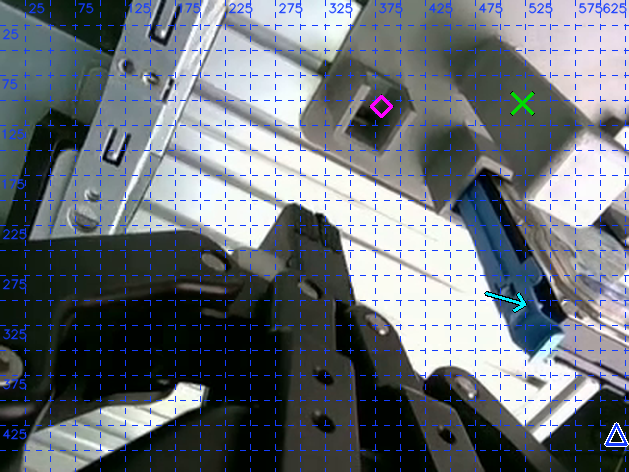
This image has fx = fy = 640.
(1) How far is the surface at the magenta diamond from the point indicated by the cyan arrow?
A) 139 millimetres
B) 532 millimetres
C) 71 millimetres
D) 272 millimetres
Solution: A) 139 millimetres
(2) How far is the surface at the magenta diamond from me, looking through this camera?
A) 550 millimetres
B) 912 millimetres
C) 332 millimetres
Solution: C) 332 millimetres
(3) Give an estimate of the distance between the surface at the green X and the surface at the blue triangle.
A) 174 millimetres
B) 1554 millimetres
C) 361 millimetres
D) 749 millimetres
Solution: B) 1554 millimetres
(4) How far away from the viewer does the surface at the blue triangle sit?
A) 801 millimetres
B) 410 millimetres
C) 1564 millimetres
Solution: C) 1564 millimetres
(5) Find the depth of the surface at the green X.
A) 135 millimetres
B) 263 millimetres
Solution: B) 263 millimetres
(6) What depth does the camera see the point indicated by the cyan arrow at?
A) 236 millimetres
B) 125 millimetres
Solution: A) 236 millimetres
